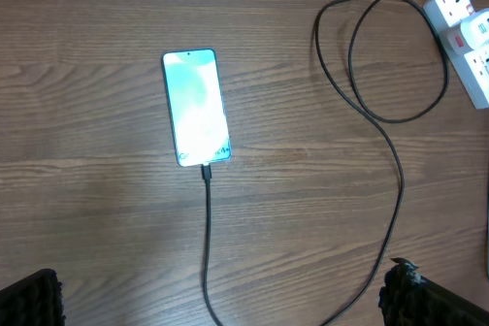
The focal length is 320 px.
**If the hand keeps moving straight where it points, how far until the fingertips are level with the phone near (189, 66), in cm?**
About 38.8 centimetres.

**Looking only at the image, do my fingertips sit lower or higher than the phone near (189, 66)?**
The fingertips are lower in the image.

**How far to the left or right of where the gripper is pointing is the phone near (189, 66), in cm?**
Close to 3.3 centimetres to the left.

